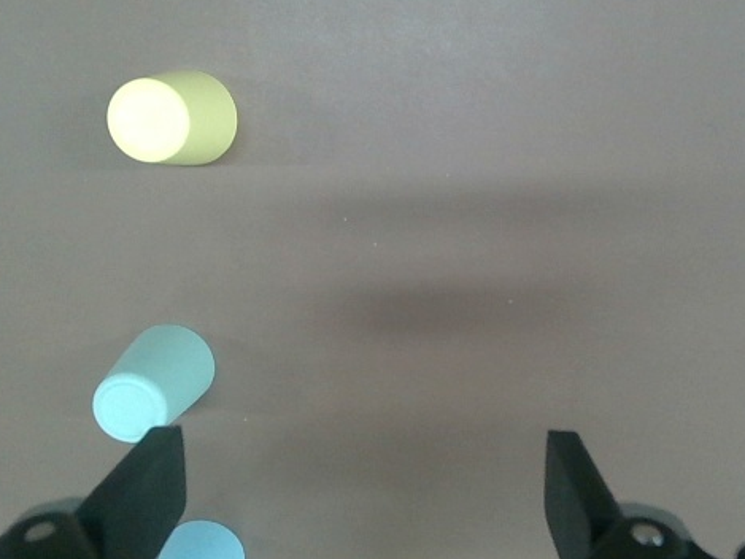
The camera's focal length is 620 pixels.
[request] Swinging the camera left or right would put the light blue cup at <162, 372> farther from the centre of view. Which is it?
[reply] right
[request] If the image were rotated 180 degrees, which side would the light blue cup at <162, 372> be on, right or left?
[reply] right
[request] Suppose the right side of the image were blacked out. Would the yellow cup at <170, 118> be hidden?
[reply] no
